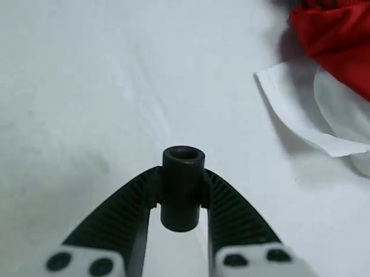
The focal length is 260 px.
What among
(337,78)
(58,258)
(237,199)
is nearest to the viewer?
(58,258)

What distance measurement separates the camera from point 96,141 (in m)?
0.245

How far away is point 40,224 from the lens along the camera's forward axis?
9.04 inches

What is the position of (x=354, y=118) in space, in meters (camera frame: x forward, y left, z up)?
(0.220, -0.138, 0.017)

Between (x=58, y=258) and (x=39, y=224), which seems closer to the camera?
(x=58, y=258)

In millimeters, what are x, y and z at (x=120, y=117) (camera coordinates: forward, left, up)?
(250, 66, 21)

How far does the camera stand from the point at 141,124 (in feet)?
0.819

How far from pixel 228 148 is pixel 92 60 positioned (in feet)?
0.527

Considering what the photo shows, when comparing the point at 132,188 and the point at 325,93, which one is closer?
the point at 132,188

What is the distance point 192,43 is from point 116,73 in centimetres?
8.2

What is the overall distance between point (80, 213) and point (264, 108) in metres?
0.197

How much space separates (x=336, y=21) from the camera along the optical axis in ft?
0.691

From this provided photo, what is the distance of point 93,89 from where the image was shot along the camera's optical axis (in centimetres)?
25.5

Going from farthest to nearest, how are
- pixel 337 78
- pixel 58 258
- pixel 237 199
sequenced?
pixel 337 78 → pixel 237 199 → pixel 58 258

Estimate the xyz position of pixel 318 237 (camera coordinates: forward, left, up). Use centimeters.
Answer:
(23.4, -11.5, -8.8)

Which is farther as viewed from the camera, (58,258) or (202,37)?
(202,37)

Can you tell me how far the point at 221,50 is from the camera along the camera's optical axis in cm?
26.7

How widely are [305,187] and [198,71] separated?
151 millimetres

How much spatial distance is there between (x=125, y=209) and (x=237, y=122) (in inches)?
6.79

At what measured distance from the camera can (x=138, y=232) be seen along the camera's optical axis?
9.2cm

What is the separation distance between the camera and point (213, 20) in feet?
0.895

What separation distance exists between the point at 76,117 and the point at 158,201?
159mm

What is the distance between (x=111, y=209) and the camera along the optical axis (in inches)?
4.00
